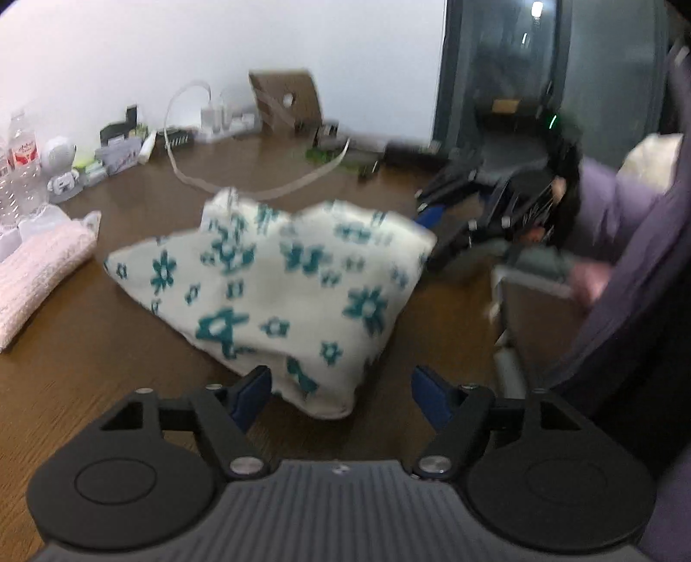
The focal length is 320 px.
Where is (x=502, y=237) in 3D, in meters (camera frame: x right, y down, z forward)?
(0.126, -0.044, 0.232)

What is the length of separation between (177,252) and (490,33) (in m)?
1.63

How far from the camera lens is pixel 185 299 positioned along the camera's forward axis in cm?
22.5

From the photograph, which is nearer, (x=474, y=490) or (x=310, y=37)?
(x=474, y=490)

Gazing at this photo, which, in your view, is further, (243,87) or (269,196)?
(243,87)

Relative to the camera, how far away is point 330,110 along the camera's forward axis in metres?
1.14

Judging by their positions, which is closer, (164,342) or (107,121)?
(164,342)

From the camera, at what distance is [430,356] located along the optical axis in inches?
8.66

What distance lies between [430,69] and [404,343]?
4.267 ft

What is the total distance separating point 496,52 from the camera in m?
1.08

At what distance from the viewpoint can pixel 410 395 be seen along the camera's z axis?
19.5 cm

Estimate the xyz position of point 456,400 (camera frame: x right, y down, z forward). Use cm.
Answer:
(3.9, 3.7, 10.2)

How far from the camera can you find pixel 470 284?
289 mm

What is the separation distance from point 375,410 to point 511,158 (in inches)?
10.09

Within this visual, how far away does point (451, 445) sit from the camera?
6.7 centimetres

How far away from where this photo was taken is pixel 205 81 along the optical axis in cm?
69.2

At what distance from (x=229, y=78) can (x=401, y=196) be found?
0.72 meters
